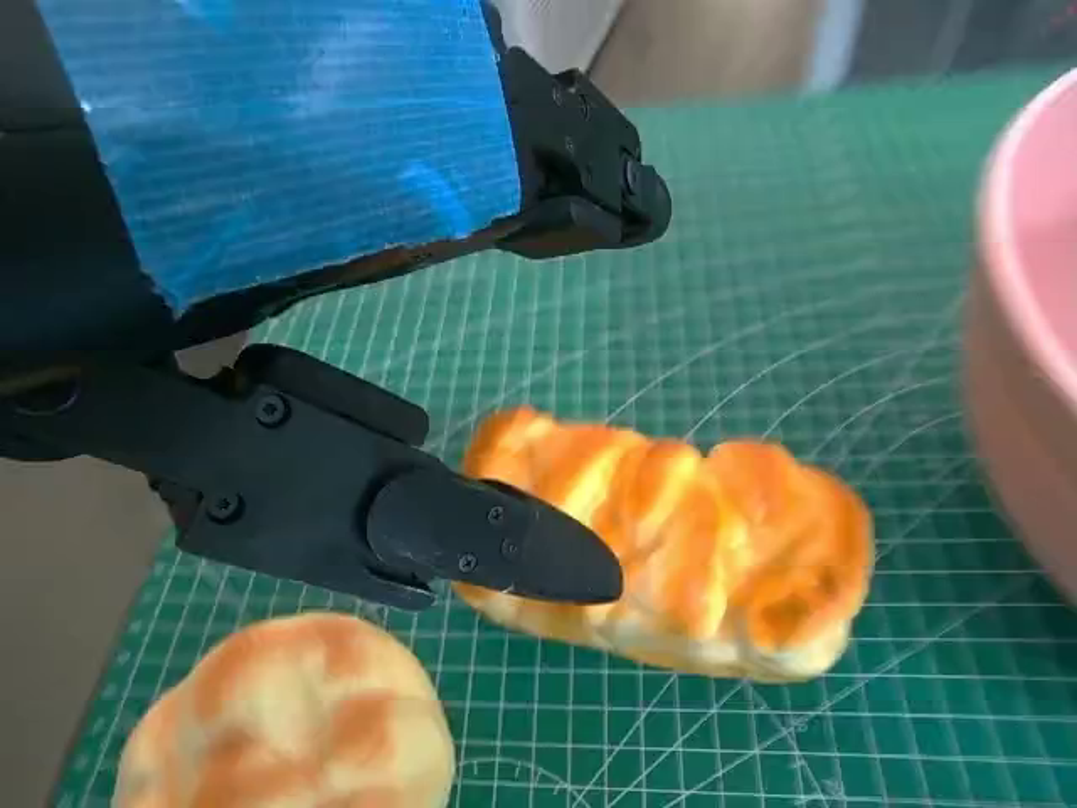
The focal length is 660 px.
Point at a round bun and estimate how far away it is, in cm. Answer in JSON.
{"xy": [288, 726], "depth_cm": 14.1}
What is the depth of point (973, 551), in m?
0.192
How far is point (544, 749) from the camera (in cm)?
17.5
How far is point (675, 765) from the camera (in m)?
0.169
